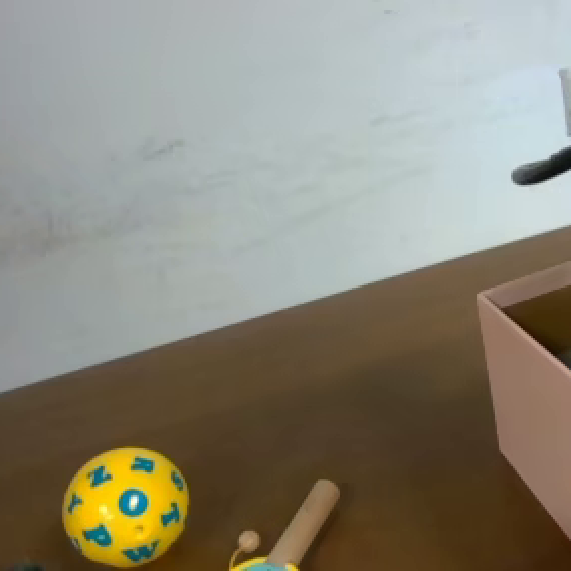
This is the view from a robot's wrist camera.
Is the width of the one-eyed yellow ball located at <129, 491> over 10 cm?
Options: Yes | No
Answer:
No
In terms of the image's left and right, which way does the one-eyed yellow ball located at <129, 491> go to reach the wooden handle located at <320, 501>?
Options: right | left
Answer:
right
